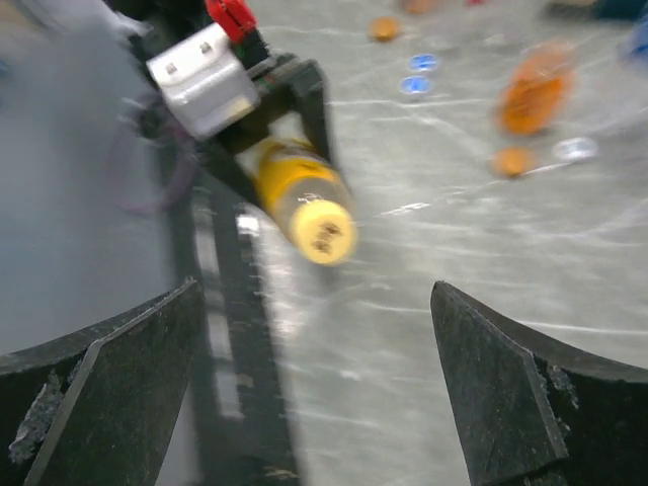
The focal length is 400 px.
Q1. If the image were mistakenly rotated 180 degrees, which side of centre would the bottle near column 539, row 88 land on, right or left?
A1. left

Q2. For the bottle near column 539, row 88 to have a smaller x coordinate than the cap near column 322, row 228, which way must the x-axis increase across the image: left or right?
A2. left

